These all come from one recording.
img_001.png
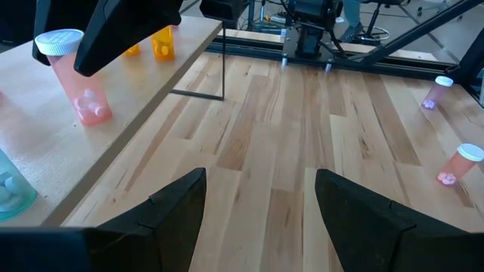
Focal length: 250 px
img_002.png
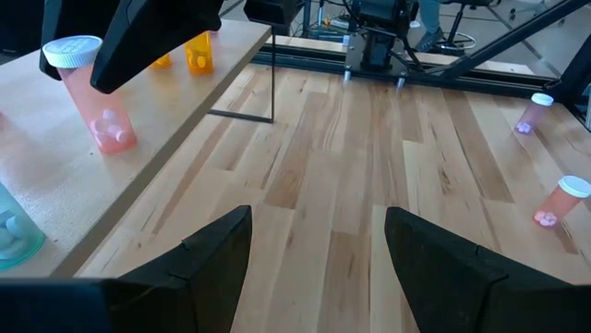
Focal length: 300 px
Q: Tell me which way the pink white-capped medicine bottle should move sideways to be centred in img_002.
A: right
